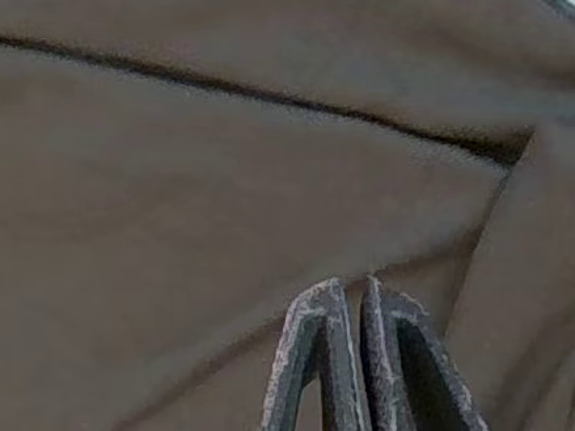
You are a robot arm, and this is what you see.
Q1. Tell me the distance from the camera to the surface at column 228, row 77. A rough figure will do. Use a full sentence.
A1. The depth of the surface at column 228, row 77 is 21 cm.

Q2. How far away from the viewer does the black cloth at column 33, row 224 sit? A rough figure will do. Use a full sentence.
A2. From the look of it, the black cloth at column 33, row 224 is 21 cm from the camera.

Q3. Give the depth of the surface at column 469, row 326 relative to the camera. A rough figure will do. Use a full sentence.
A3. The surface at column 469, row 326 lies at roughly 19 cm from the camera.

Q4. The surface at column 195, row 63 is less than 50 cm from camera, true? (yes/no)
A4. yes

